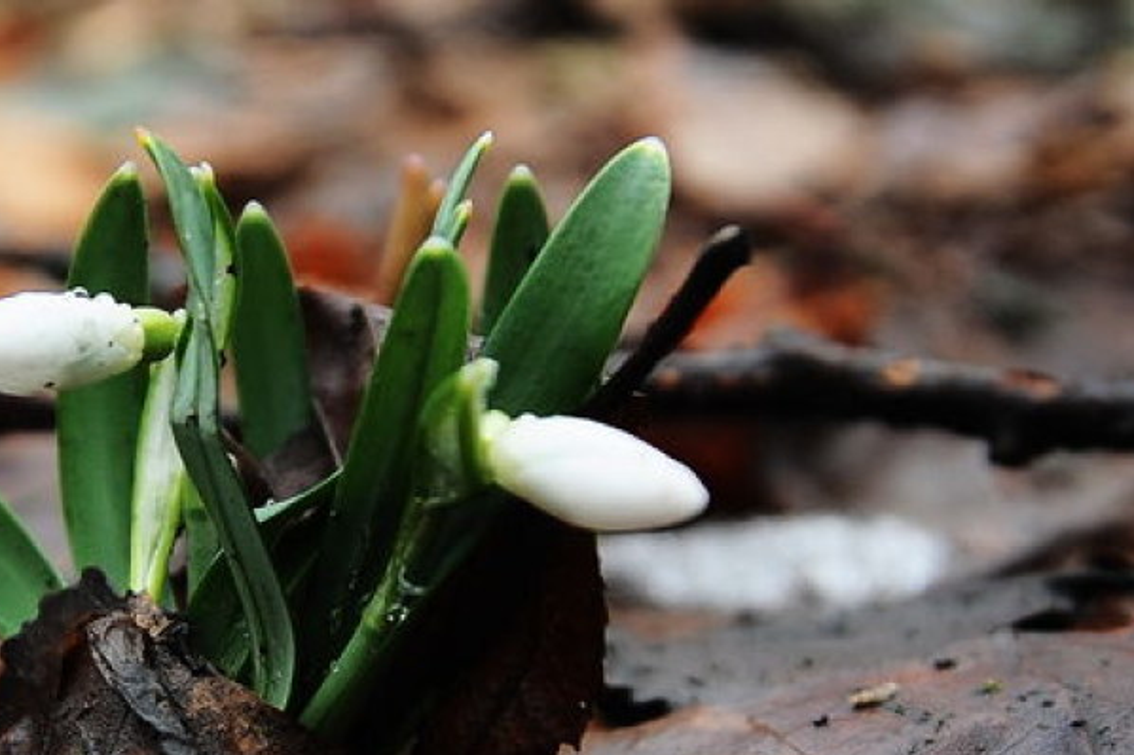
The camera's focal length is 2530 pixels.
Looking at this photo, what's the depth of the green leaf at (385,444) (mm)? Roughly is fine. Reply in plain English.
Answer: The green leaf at (385,444) sits about 206 millimeters away.
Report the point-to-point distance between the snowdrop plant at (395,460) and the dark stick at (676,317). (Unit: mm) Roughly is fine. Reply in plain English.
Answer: Approximately 26 millimeters.
